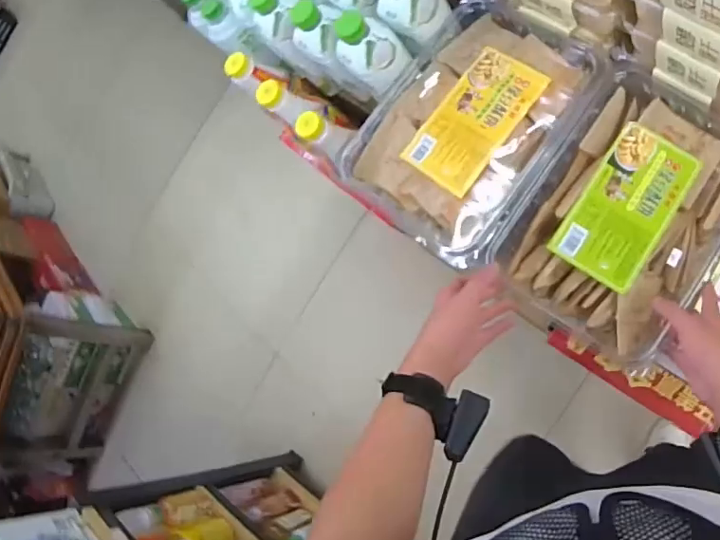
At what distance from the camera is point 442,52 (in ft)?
2.53

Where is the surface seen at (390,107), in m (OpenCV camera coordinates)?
(0.038, -0.225, 0.791)

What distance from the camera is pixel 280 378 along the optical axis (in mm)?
1754

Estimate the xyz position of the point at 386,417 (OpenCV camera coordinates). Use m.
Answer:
(0.021, 0.137, 0.536)

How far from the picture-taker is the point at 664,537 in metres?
0.38

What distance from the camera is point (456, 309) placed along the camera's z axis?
59.9 cm

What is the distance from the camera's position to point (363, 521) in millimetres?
466

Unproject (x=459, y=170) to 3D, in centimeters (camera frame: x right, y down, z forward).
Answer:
(12.3, -12.4, 71.4)

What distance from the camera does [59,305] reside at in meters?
1.85

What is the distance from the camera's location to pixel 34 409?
176.2 cm

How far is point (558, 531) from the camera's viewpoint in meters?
0.44

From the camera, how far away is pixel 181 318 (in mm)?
1967
